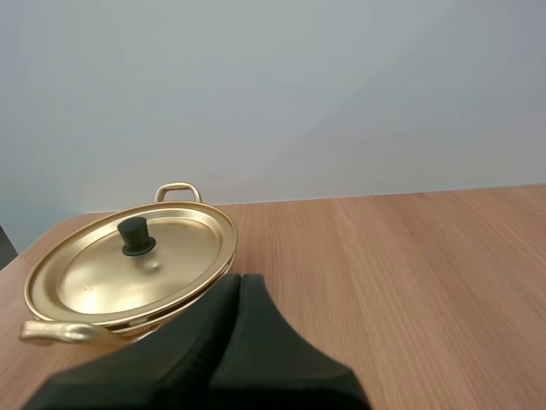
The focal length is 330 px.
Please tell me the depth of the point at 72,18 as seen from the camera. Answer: 38.0 cm
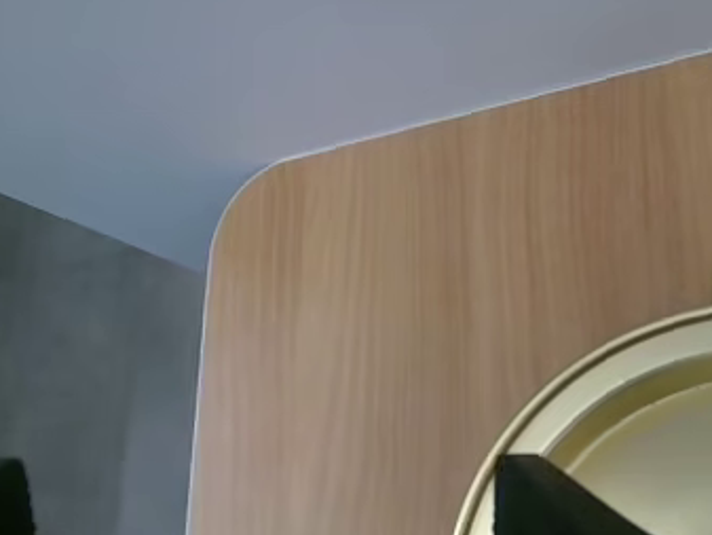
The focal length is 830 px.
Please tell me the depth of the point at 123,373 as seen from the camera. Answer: 144.2 cm
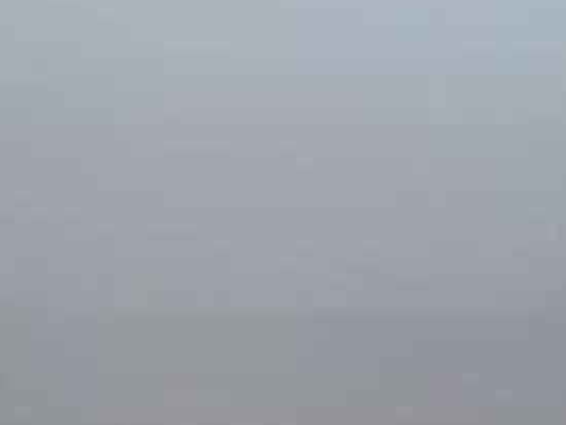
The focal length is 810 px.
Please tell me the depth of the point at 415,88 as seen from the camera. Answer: 39.4 cm
